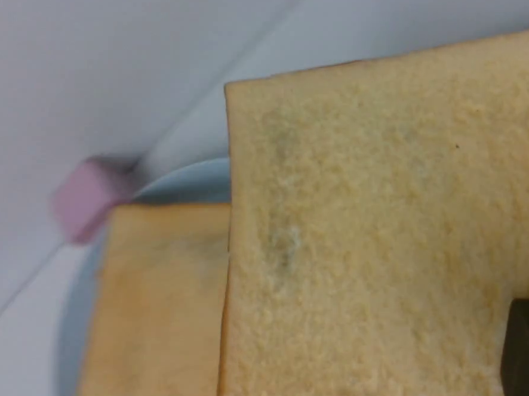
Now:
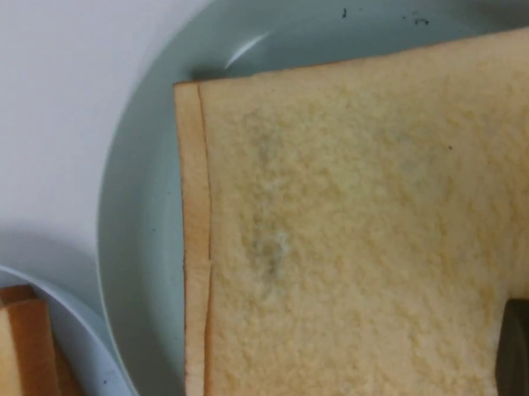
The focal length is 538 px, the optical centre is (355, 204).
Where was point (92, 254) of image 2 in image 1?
hidden
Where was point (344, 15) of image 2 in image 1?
out of view
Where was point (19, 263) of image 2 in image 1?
hidden
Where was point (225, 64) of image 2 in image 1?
hidden
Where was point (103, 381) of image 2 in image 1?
hidden
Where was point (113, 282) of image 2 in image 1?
hidden
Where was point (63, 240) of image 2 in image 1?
hidden
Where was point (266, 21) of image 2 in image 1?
hidden
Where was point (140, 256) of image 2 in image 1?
hidden
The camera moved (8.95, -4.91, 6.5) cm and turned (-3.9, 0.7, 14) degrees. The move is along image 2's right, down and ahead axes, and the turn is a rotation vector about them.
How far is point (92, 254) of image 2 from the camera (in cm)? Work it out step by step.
Same point in image 1: hidden, so can't triangulate
Depth ≈ 23.5 cm
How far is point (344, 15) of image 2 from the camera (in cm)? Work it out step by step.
Same point in image 1: out of view, so can't triangulate
Depth ≈ 19.3 cm
